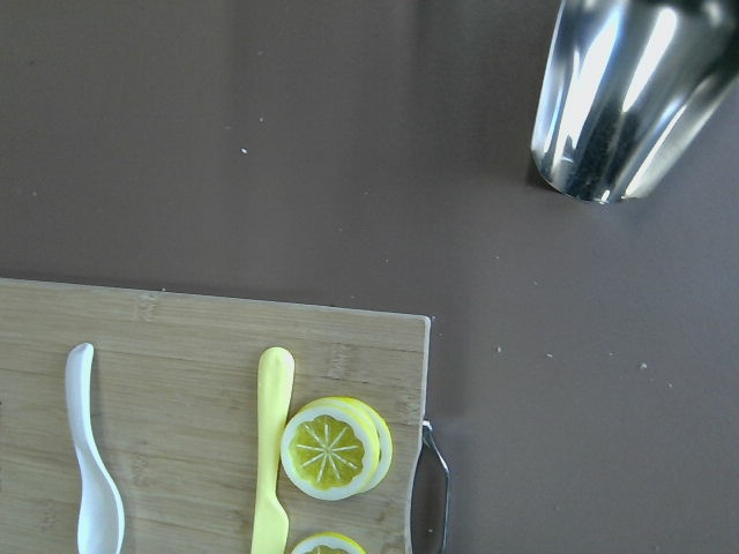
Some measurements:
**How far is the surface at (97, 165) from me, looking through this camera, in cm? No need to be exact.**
38 centimetres

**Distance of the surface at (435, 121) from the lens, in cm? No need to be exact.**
33 centimetres

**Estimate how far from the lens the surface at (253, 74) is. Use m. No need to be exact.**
0.35 metres

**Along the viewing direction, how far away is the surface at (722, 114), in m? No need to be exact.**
0.29 metres

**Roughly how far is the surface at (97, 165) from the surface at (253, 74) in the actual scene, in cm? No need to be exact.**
13 centimetres

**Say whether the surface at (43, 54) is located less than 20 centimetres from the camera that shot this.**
no

